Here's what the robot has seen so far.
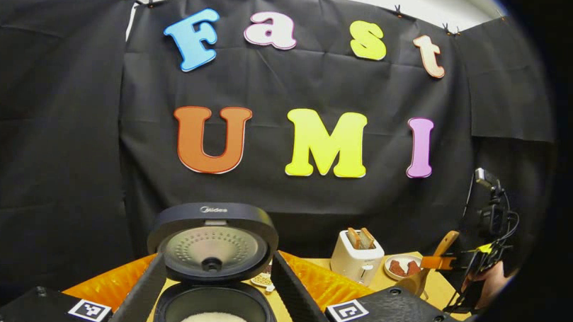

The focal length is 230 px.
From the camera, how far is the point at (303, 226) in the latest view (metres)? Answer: approx. 0.899 m
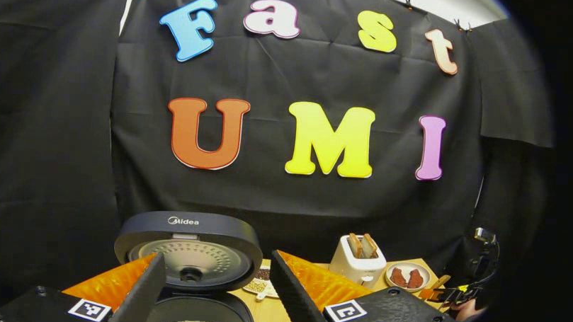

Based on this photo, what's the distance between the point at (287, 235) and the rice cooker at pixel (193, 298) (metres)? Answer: approx. 0.528 m
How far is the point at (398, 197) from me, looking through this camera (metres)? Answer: approx. 0.845 m
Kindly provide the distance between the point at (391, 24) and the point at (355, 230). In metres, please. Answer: approx. 1.044 m
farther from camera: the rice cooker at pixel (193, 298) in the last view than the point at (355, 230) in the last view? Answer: no
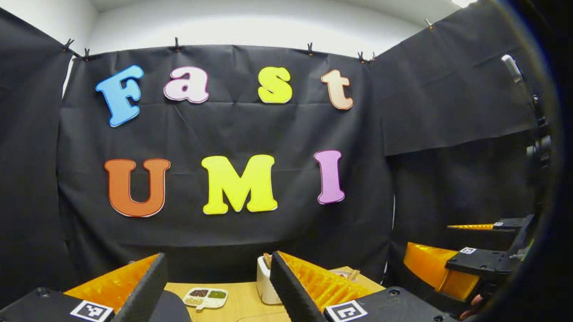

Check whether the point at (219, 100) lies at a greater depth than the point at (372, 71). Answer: no
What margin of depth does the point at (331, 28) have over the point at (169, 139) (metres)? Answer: approx. 0.561 m
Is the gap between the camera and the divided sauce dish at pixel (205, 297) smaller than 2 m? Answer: yes
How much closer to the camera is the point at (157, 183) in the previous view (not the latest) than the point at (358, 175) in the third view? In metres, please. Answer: 0.334 m
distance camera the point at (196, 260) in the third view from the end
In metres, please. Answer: approx. 0.370 m
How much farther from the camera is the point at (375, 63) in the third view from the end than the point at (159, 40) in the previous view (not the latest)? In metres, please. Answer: 0.177 m
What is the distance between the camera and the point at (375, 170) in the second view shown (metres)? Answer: approx. 0.867 m
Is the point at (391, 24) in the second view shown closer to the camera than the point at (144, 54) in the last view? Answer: yes
